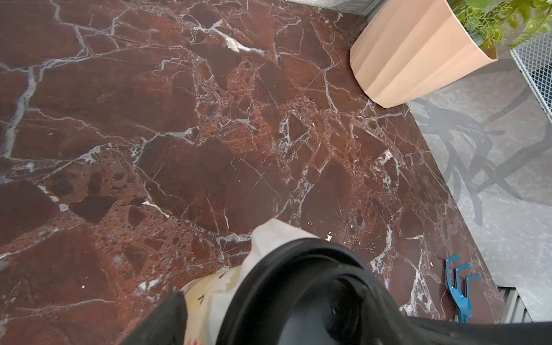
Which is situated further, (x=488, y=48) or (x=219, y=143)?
(x=488, y=48)

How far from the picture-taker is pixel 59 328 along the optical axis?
0.599 ft

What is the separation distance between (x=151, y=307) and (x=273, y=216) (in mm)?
151

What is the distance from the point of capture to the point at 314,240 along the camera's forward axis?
0.11m

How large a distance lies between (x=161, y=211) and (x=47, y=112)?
129 mm

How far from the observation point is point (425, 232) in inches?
18.74

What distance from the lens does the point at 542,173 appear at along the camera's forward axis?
517 millimetres

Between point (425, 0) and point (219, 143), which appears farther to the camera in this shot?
point (425, 0)

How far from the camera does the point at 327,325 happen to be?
9.5cm

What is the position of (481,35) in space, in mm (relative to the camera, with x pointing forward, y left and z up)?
(415, -346, 218)

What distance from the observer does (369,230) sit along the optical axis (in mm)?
395

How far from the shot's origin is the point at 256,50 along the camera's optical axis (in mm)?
380

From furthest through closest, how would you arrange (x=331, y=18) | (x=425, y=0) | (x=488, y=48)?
(x=331, y=18) → (x=488, y=48) → (x=425, y=0)

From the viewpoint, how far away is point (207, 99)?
1.007ft

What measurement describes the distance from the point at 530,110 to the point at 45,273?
784 mm

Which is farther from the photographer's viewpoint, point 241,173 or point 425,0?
point 425,0

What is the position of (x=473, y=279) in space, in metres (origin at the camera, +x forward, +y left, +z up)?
(0.512, -0.398, -0.201)

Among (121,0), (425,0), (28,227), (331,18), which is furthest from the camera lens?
(331,18)

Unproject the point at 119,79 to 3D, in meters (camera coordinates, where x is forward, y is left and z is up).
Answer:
(0.256, 0.166, 0.092)

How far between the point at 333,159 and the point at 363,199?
0.08 metres

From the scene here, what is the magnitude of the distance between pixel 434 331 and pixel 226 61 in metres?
0.34

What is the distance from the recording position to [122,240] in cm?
21.8

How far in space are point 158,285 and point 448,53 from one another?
0.48m
